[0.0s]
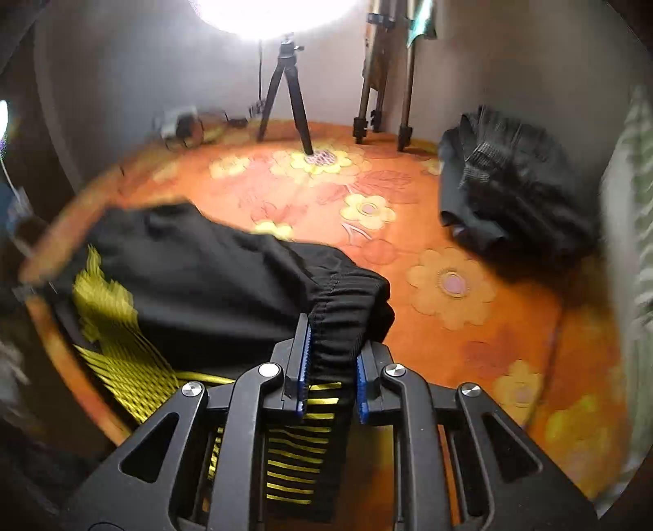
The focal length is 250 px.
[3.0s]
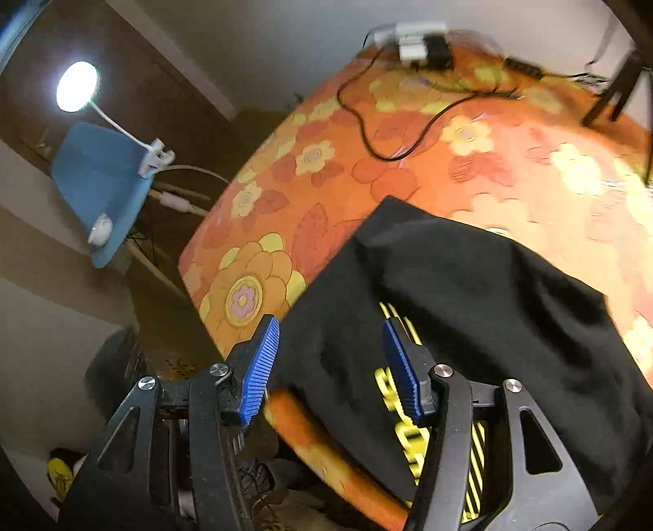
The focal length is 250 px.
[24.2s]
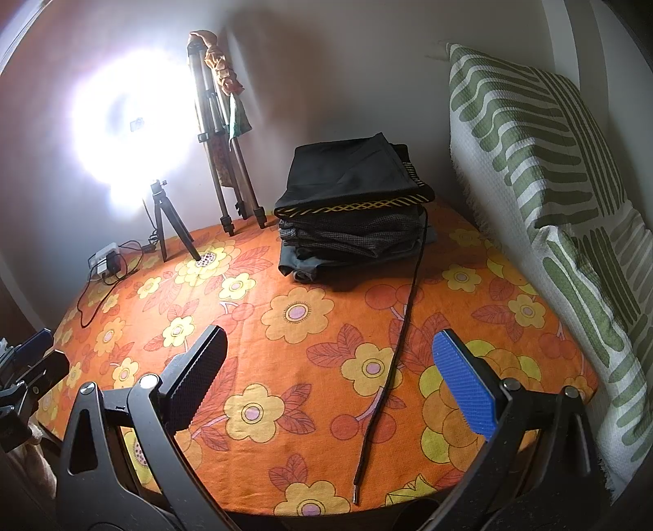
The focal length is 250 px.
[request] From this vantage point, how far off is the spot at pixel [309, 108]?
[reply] Its depth is about 0.503 m.
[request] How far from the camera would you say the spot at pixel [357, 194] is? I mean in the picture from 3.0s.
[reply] It's roughly 0.268 m from the lens.
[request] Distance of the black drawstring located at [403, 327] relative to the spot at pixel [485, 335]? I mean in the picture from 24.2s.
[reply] I get 0.107 m.
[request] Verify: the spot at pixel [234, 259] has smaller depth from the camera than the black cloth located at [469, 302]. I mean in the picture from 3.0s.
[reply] No.
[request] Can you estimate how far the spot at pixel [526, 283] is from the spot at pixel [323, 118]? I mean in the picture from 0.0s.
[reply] Roughly 0.502 m.
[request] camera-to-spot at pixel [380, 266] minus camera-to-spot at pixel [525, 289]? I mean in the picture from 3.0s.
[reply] The gap is 0.060 m.
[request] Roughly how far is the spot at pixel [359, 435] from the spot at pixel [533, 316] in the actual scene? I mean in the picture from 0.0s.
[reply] Looks like 0.224 m.
